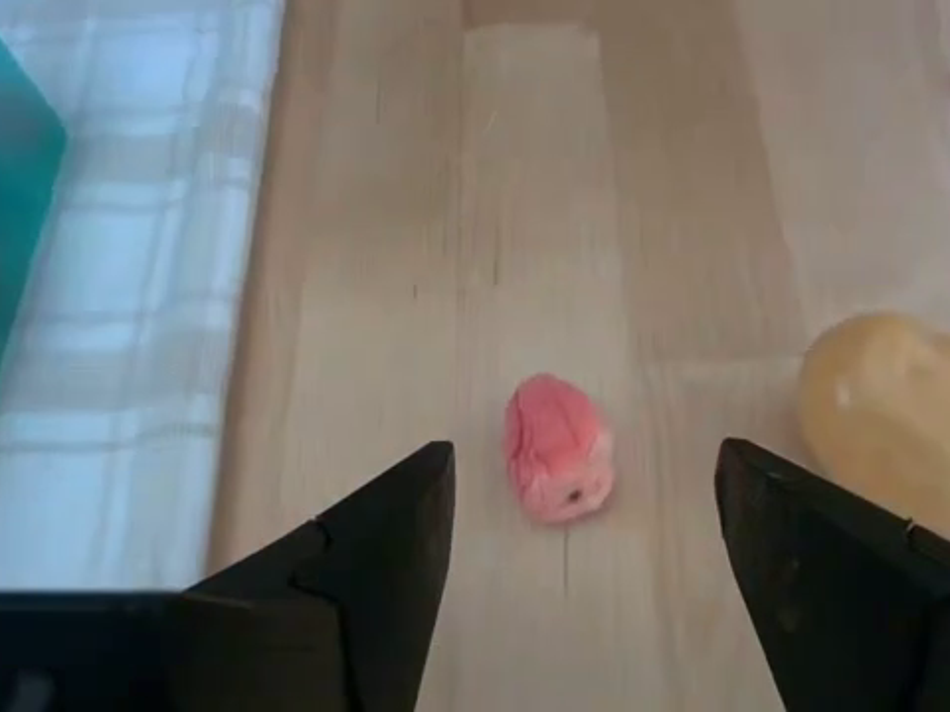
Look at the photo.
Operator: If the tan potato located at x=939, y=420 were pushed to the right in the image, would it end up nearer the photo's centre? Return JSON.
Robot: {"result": "no"}
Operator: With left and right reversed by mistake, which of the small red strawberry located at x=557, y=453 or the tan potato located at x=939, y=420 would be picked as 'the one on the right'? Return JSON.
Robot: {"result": "the small red strawberry"}
